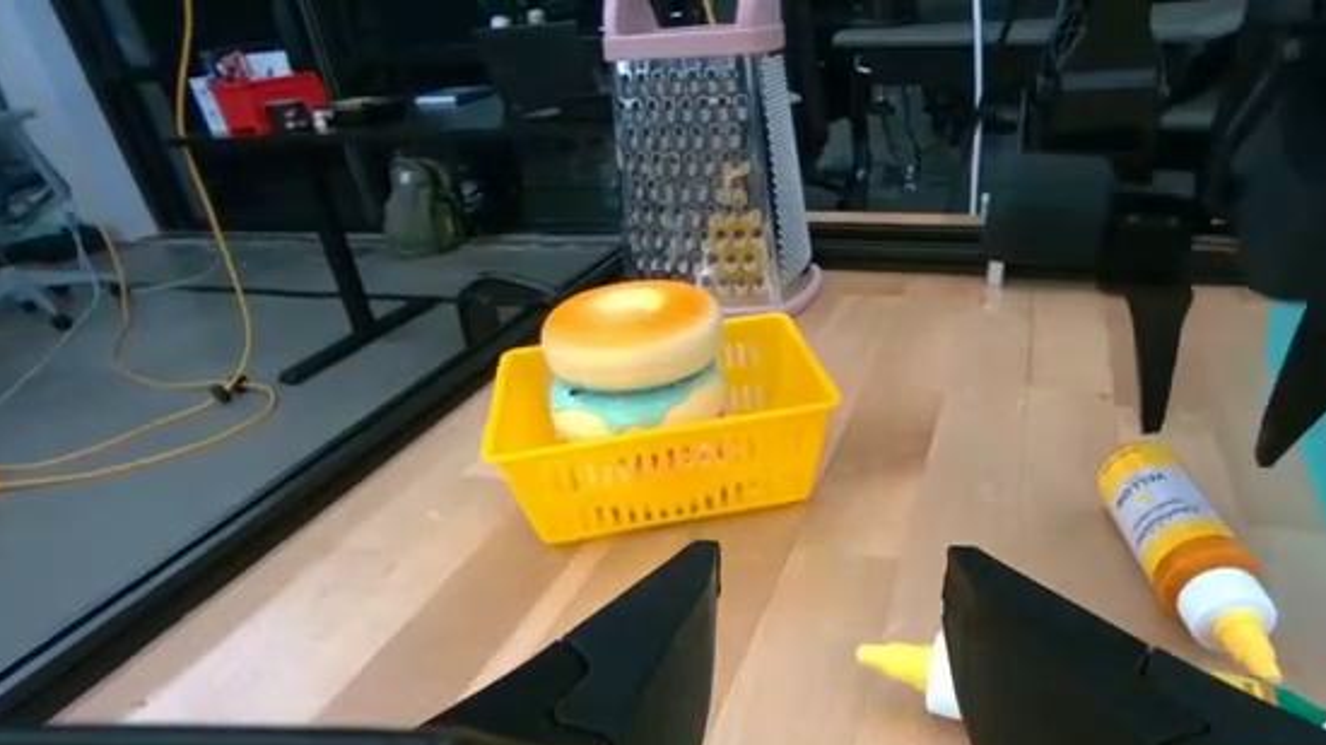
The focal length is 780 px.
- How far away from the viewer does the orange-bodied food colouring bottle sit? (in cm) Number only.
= 27.4
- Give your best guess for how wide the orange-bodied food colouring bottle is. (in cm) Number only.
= 3.2
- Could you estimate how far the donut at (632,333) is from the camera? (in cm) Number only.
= 33.4
